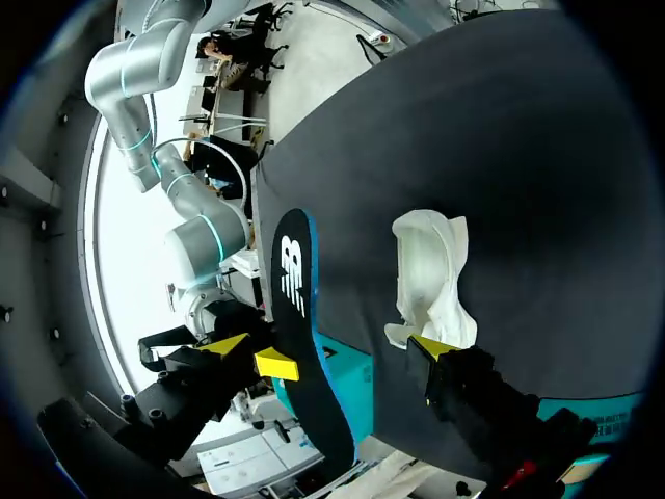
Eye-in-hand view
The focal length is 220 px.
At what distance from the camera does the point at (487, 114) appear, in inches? Approximately 8.4 inches.
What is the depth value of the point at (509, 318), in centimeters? 23.8 centimeters from the camera.
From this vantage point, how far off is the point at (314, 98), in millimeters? 1723 millimeters, roughly.
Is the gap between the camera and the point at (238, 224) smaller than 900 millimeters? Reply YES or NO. YES
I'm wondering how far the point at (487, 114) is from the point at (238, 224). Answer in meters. 0.475 meters
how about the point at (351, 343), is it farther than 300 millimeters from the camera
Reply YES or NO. YES
